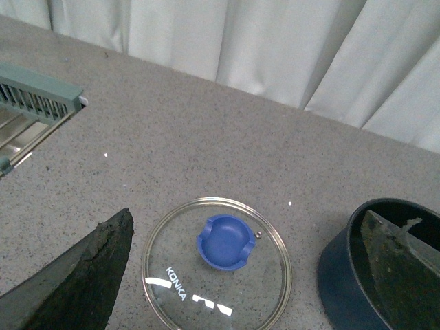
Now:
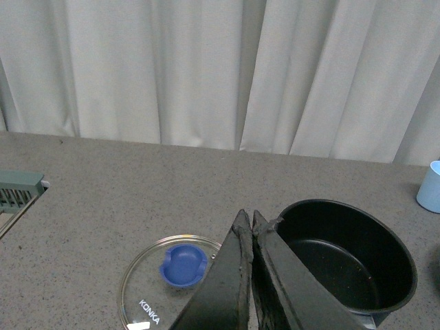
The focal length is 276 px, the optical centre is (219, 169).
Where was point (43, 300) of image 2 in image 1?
[63, 235]
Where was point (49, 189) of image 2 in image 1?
[87, 108]
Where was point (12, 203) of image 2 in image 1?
[48, 114]
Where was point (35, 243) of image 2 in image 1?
[63, 166]
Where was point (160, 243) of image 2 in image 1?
[199, 201]
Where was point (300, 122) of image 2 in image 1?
[392, 93]
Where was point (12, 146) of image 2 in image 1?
[54, 49]
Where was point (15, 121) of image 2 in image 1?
[61, 20]
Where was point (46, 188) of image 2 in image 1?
[83, 105]
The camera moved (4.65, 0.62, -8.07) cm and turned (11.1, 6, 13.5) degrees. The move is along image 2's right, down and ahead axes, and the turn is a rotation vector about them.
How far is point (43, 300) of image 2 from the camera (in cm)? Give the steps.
Match in image 1: (63, 235)
Lens distortion: small
Corrected for the turn = (63, 235) rotated by (-11.1, -6, -13.5) degrees = (37, 347)
Parallax in y = 347 - 300 = 47 px
Pixels from centre = 347 - 169 = 178 px
Depth = (focal length * move down - pixels from centre * move ahead) / parallax = (276 * 0.62 - 178 * (-8.07)) / 47 = (171.12 - (-1436.46)) / 47 = 1607.58 / 47 = 34.2 cm
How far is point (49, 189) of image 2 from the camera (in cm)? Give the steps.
Match in image 1: (87, 108)
Lens distortion: small
Corrected for the turn = (87, 108) rotated by (-11.1, -6, -13.5) degrees = (47, 197)
Parallax in y = 197 - 189 = 8 px, too small to triangulate
Depth ≈ 52.4 cm
